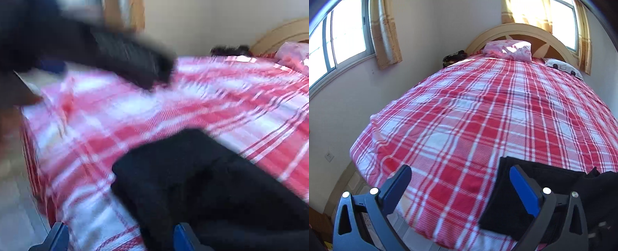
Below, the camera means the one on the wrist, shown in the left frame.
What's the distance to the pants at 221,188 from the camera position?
18.1 centimetres.
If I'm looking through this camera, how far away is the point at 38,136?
29.7 centimetres.
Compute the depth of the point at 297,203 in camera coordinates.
15.4 centimetres.
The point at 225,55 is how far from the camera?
160.5 centimetres.
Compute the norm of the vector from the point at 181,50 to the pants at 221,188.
182.2 centimetres.
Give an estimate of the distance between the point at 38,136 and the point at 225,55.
163.1 centimetres.
